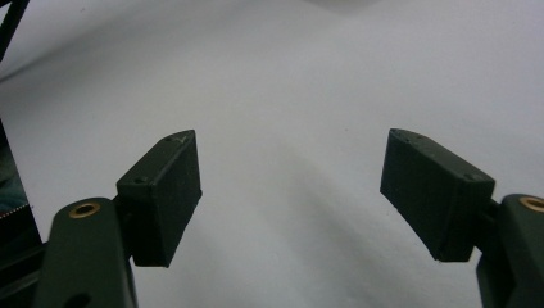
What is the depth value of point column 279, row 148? 18.2 centimeters
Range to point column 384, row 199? 14.9 centimeters
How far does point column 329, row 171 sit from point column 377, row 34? 13.2 centimeters
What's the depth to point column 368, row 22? 23.4 centimeters
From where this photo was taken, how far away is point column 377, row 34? 22.4 centimeters
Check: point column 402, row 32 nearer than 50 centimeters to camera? yep
